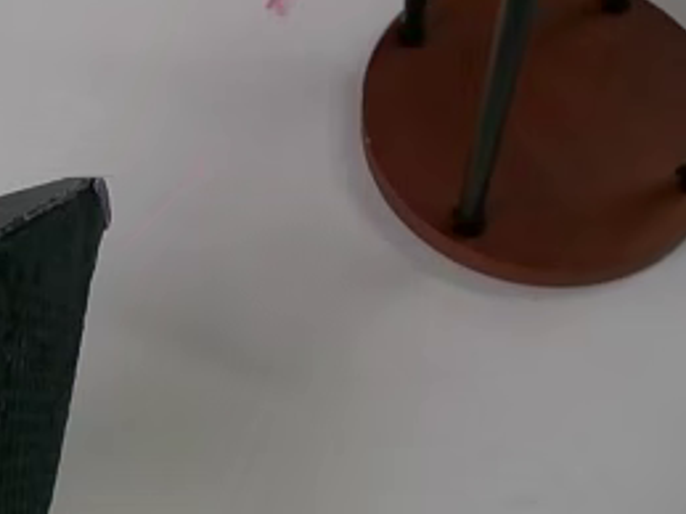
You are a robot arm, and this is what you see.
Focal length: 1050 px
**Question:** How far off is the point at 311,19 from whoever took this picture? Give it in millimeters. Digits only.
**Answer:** 306

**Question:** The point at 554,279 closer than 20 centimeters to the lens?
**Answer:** no

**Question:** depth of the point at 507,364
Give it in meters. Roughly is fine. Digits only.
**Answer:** 0.26

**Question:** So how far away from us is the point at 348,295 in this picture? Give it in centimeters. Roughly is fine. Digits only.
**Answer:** 27

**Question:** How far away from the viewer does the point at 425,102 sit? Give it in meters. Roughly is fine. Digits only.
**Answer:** 0.29

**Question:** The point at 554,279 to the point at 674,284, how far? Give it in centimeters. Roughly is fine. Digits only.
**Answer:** 3

